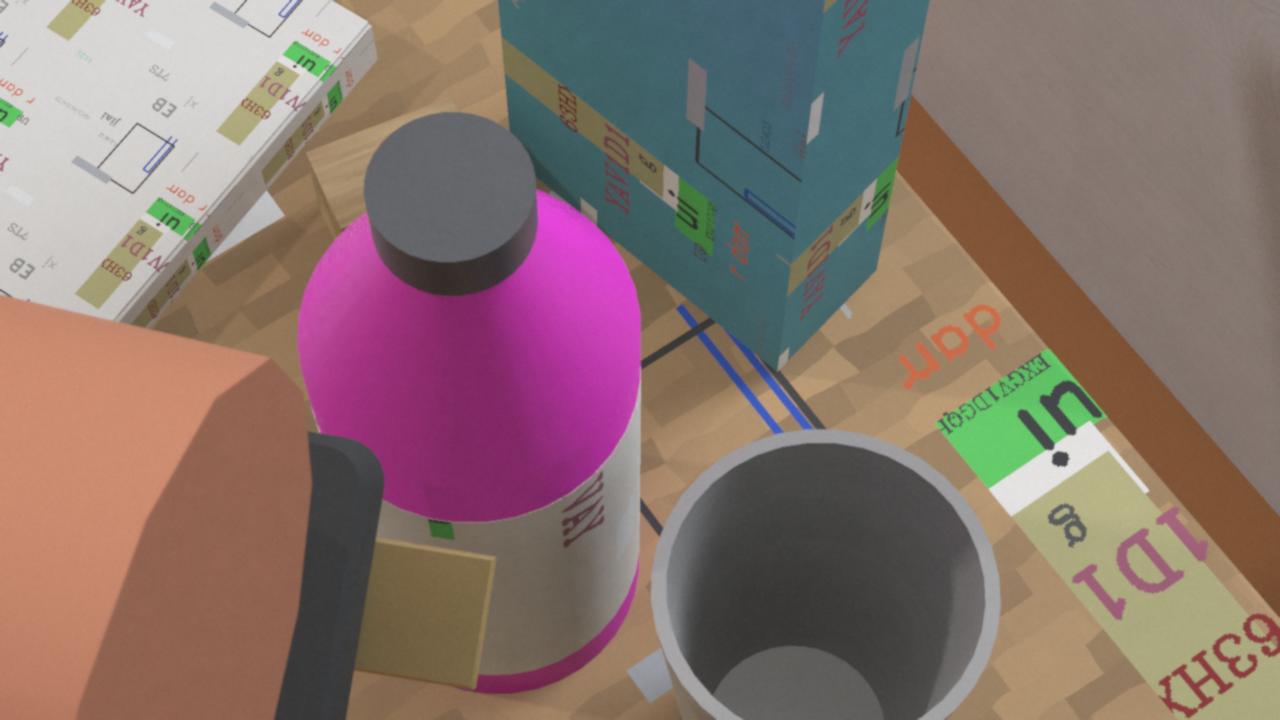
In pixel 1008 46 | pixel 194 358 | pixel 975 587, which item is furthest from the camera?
pixel 1008 46

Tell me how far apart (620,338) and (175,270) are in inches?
7.32

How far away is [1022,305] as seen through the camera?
139.2 cm

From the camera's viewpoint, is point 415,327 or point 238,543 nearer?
point 238,543

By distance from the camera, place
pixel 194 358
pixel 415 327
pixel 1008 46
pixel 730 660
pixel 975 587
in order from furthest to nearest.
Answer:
pixel 1008 46
pixel 730 660
pixel 975 587
pixel 415 327
pixel 194 358

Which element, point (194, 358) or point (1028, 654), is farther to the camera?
point (1028, 654)

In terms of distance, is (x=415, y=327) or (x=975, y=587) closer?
(x=415, y=327)

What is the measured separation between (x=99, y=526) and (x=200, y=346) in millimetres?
32

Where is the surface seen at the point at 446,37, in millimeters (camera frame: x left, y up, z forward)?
(52, 87, 654)

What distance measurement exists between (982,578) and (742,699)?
0.11 meters

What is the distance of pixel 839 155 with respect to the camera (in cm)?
53.3

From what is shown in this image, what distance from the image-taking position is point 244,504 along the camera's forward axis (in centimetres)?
23.5

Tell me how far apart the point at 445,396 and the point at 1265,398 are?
90.7 cm

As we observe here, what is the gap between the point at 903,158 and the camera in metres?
1.43

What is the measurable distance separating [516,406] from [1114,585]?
20.0 cm

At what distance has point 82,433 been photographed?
0.21 metres

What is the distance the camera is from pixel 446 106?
24.09 inches

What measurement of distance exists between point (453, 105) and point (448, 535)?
16.4 centimetres

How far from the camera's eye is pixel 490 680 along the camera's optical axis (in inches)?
22.27

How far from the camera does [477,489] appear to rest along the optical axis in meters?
0.46

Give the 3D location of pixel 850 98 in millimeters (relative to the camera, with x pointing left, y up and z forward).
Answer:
(-44, 55, 512)

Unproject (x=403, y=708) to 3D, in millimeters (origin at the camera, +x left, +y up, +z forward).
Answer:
(56, -82, 574)

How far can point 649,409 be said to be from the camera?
60.7cm
